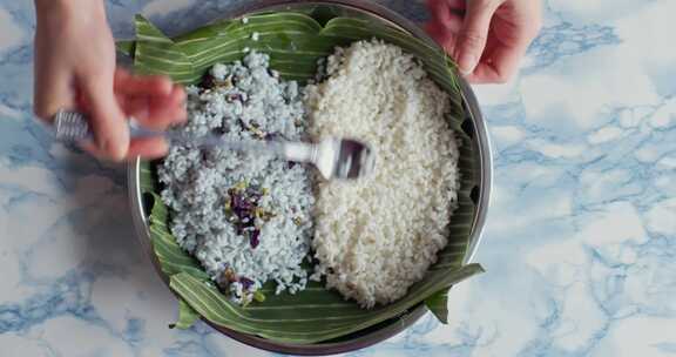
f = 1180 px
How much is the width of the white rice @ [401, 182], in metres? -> 0.087
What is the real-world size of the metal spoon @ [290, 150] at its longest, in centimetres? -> 19.9
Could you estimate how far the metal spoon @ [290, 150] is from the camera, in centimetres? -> 72.3
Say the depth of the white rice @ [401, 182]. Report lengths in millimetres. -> 758
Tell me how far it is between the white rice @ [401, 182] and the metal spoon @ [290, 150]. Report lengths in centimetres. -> 8.1
